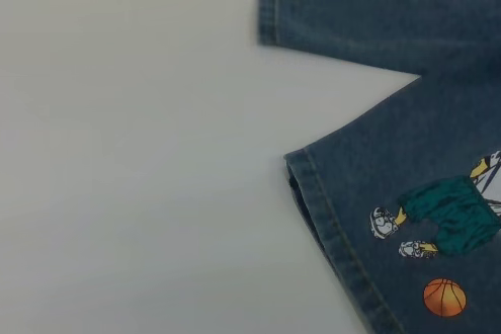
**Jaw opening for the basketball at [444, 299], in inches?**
1.0 inches

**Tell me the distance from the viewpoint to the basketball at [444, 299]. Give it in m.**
0.393 metres

